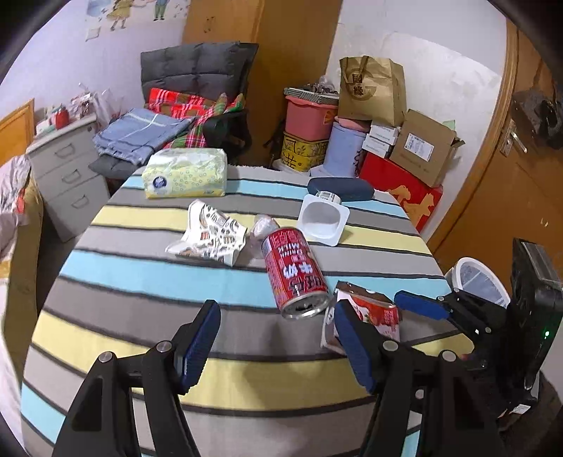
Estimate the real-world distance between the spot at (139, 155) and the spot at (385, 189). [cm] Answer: Around 95.7 cm
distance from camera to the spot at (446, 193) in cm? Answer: Around 79.1 cm
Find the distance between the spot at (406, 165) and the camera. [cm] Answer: Around 75.2 cm
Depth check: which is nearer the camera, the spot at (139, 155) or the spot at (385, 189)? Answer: The spot at (139, 155)
